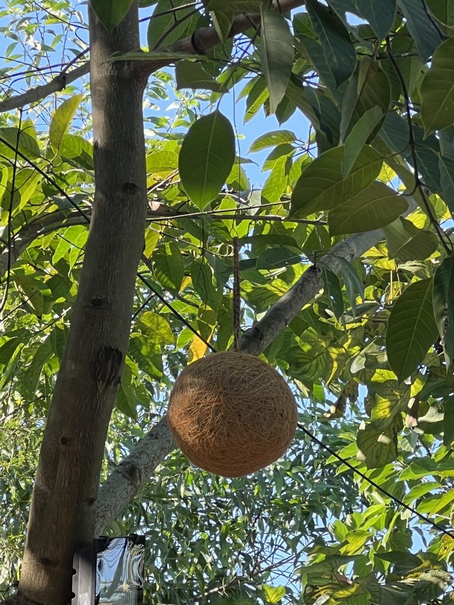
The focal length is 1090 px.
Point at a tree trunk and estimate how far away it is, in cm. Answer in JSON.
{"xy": [92, 327], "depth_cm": 206.1}
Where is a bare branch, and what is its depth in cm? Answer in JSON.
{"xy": [249, 344], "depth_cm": 252.0}
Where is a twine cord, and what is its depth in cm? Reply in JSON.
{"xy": [236, 295], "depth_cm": 235.0}
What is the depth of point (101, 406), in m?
2.042
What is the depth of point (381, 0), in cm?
154.7
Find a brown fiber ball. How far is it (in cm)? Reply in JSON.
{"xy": [232, 413], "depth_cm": 216.2}
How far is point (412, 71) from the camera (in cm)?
199.2
